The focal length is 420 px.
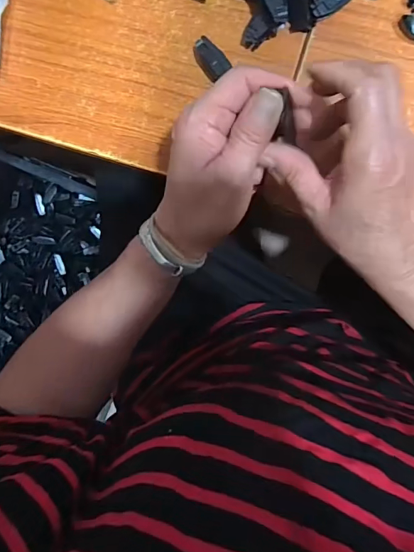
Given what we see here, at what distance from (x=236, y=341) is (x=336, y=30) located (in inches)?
11.70

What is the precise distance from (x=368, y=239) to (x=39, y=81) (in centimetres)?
32.6

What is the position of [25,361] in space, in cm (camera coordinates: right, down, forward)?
(-13.8, 6.3, 33.4)

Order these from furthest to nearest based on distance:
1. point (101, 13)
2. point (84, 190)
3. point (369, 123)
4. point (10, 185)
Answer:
point (10, 185), point (84, 190), point (101, 13), point (369, 123)

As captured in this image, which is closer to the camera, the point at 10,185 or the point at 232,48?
the point at 232,48

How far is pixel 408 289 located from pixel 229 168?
0.137m

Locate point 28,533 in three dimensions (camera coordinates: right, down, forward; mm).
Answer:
(-84, 119, 219)

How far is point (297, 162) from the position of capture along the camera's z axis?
0.263 m

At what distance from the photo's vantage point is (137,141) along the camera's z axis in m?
0.364

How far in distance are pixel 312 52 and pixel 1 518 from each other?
375 millimetres

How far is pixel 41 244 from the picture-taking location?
0.928 meters

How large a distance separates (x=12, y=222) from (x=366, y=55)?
2.803 feet

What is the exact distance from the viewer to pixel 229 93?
23.9cm

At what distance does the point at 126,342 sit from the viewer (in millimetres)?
323

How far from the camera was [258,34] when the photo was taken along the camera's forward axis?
326 millimetres

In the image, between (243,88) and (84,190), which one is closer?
(243,88)

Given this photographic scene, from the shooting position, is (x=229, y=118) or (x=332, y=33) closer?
(x=229, y=118)

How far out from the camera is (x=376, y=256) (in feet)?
0.855

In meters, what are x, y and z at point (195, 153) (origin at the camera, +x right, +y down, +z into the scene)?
(-0.007, -0.074, 0.243)

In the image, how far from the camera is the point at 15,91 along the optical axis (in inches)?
14.97

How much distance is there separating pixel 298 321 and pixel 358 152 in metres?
0.234

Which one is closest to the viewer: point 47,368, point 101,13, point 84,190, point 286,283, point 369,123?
point 369,123

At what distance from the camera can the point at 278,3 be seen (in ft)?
0.993
